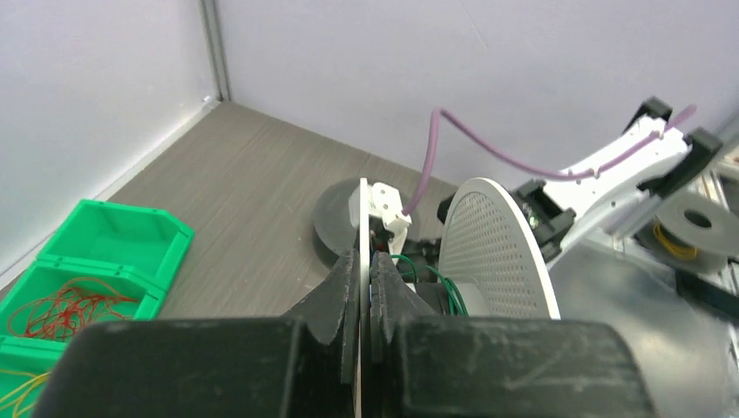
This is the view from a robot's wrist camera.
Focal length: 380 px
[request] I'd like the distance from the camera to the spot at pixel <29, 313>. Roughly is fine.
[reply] 54 cm
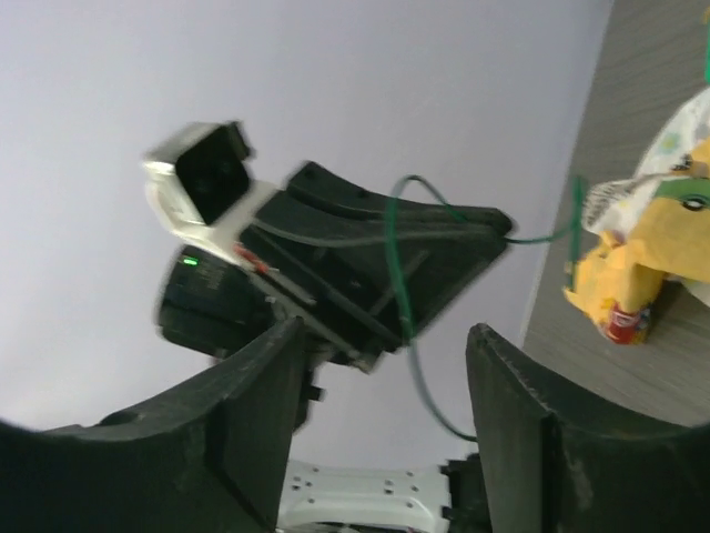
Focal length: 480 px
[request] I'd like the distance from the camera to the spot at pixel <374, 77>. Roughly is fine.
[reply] 77 cm
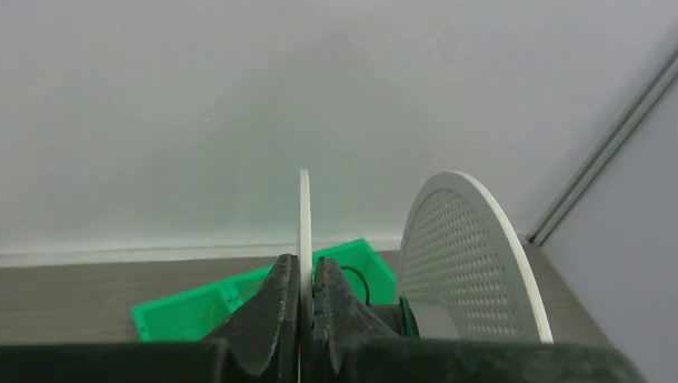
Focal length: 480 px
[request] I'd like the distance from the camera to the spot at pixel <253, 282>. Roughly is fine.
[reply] 65 cm
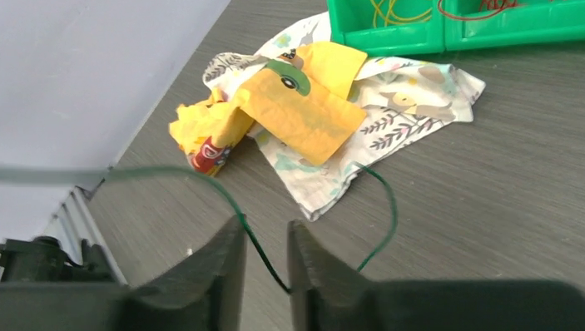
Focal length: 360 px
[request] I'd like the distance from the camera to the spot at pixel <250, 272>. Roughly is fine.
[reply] 39 cm
